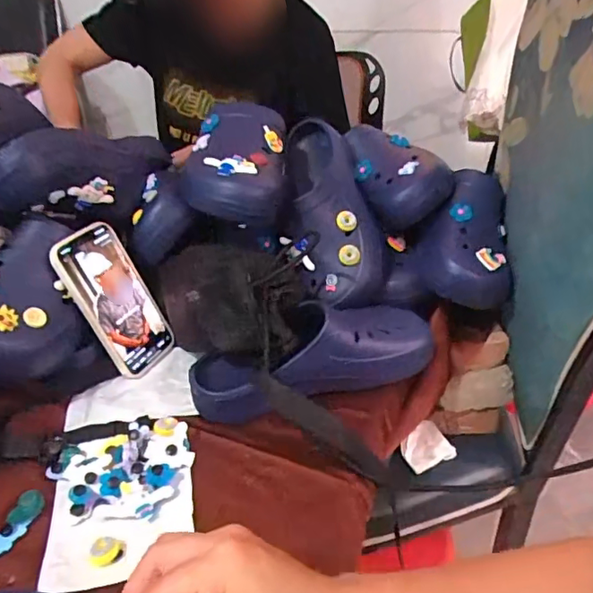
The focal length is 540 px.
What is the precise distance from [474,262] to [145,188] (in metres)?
0.403

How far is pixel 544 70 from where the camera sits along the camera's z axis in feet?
2.013

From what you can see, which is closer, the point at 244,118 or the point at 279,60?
the point at 244,118

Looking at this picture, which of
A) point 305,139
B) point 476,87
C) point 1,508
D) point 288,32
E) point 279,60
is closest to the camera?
point 1,508

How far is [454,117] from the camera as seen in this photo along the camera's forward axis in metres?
1.698

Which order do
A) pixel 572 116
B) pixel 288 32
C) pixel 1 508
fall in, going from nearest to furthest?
1. pixel 1 508
2. pixel 572 116
3. pixel 288 32

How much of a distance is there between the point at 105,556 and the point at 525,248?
1.806 feet

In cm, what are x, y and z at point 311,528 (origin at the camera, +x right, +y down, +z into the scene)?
(1.3, 19.7, 45.7)

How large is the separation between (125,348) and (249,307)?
15.8 centimetres

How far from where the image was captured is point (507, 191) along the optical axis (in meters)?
0.713

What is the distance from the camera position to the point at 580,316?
548 mm

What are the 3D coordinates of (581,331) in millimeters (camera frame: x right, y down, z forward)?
(291, 36, 552)

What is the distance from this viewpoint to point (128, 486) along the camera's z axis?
467 mm

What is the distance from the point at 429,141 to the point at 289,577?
1.619m

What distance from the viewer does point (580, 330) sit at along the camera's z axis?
55.3 cm

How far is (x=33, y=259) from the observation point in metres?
0.547

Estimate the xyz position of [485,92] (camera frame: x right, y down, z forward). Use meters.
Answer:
(0.342, -0.367, 0.974)

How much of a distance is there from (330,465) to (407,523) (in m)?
0.220

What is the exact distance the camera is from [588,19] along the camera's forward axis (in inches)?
21.26

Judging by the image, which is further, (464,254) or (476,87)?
(476,87)

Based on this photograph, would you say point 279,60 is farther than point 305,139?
Yes

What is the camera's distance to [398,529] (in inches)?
25.74

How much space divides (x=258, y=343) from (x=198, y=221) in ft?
0.517
